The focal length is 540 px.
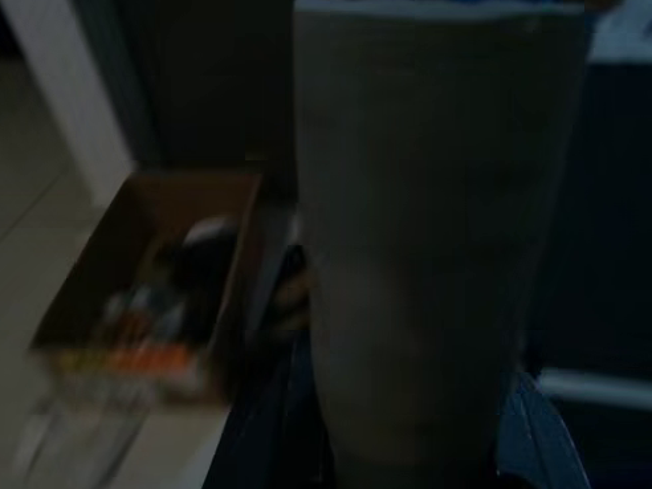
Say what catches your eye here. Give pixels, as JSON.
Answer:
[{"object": "broad grey brush handle", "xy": [436, 251]}]

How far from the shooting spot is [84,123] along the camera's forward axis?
42.90 inches

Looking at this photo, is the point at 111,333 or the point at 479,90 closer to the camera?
the point at 479,90

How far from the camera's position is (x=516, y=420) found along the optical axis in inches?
2.86

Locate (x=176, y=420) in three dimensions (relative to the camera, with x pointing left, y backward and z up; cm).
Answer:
(25.2, -93.8, -29.8)

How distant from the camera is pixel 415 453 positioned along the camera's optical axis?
6.6 cm

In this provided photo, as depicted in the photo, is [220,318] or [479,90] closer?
[479,90]

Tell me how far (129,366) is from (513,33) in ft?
2.95

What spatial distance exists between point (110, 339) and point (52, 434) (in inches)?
7.05

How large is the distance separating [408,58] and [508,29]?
1.0 centimetres

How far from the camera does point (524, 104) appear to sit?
57mm

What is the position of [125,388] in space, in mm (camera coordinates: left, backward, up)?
(329, -907, -236)

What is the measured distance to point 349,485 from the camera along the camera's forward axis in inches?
2.86

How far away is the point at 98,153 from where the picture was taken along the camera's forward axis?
114.0cm

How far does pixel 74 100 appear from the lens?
3.441ft

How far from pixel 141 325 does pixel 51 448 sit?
24.4 cm

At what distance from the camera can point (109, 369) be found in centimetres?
86.9

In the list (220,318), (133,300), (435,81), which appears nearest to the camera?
(435,81)
